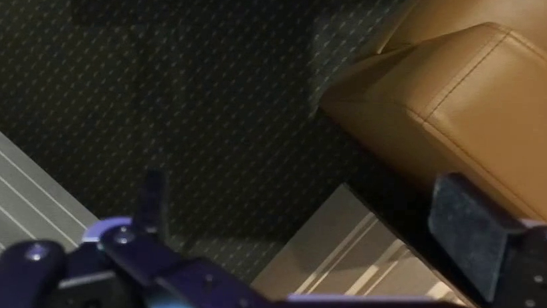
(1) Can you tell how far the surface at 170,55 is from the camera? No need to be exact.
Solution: Measured from the camera, the surface at 170,55 is 107 centimeters away.
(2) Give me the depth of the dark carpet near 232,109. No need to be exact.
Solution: From where the picture was taken, the dark carpet near 232,109 is about 109 centimeters away.
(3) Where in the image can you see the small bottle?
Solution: No small bottle in view, so I can't say.
